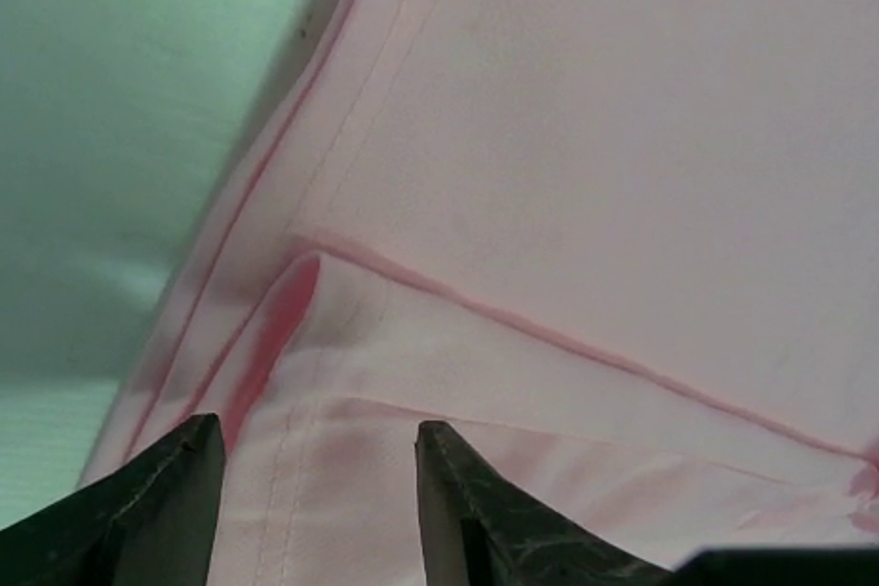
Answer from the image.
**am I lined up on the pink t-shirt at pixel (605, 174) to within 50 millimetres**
No.

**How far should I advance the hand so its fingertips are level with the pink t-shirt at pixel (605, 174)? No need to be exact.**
Something like 61 millimetres.

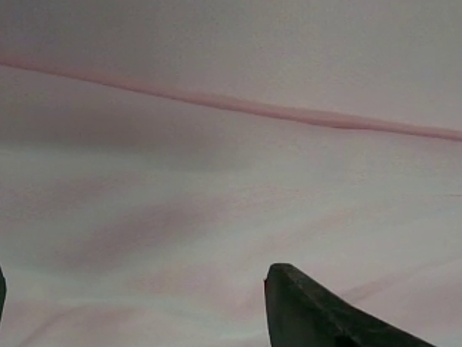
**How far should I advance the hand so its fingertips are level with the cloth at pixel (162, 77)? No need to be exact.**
Something like 49 millimetres.

